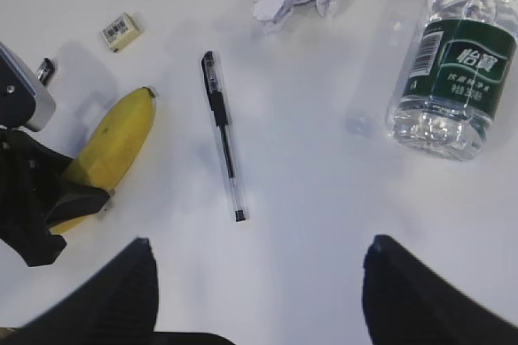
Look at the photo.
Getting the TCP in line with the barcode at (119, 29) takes 122 mm left and 13 mm up.
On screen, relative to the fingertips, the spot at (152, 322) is lower.
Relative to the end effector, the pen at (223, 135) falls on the left.
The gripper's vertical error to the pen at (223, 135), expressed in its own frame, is 64 mm down.
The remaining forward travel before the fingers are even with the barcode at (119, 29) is 324 mm.
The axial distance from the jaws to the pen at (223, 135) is 250 mm.
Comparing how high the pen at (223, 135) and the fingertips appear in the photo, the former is higher.
